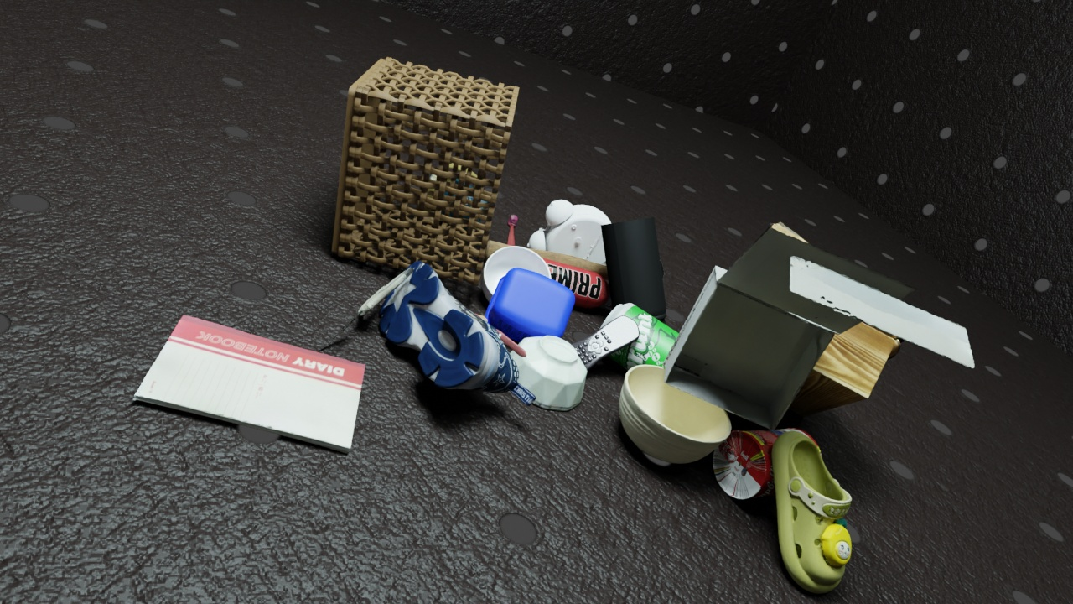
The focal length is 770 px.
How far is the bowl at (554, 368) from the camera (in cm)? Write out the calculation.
Opposite edges: (549, 335), (549, 409)
Physical size across the view ≈ 9.9 cm
Size in the image = 409 - 335 = 74 px
Distance = focal length × physical size / size in the image = 770 × 9.9 / 74 = 103.0 cm
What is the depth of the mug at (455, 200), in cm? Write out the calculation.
Opposite edges: (419, 177), (495, 198)
Physical size across the view ≈ 13.6 cm
Size in the image = √((495 - 419)² + (198 - 177)²) = 79 px
Distance = focal length × physical size / size in the image = 770 × 13.6 / 79 = 132.6 cm
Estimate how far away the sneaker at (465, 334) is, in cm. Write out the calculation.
Opposite edges: (401, 280), (530, 403)
Physical size across the view ≈ 22.8 cm
Size in the image = √((530 - 401)² + (403 - 280)²) = 178 px
Distance = focal length × physical size / size in the image = 770 × 22.8 / 178 = 98.6 cm
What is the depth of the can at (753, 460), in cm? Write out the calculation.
Opposite edges: (726, 440), (811, 439)
Physical size across the view ≈ 11.3 cm
Size in the image = √((811 - 726)² + (440 - 439)²) = 85 px
Distance = focal length × physical size / size in the image = 770 × 11.3 / 85 = 102.4 cm
